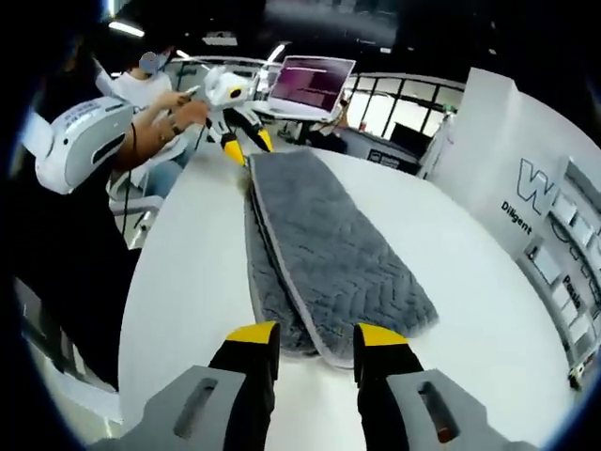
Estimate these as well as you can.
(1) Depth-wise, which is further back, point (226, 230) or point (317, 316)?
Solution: point (226, 230)
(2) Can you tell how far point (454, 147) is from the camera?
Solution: 1.901 m
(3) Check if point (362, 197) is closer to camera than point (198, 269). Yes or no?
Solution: no
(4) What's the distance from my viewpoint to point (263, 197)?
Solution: 0.280 m
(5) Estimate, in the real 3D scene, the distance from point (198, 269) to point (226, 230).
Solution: 0.072 m
